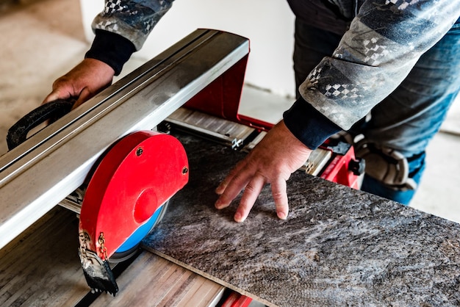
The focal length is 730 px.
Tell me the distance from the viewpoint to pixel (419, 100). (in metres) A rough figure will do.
That's 1.5 m.
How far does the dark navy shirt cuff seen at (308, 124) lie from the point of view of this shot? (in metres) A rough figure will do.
The camera is 1.2 m from the dark navy shirt cuff seen at (308, 124).
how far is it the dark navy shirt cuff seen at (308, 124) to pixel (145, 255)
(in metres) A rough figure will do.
About 0.3 m apart.
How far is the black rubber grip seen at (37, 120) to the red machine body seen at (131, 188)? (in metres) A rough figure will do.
Straight line: 0.2 m.
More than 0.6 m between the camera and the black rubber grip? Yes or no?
yes
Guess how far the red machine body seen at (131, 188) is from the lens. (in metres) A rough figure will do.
Roughly 1.1 m from the viewpoint.
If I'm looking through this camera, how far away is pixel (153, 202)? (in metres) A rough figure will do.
Maybe 1.2 m.
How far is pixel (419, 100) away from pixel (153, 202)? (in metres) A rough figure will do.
About 0.7 m apart.
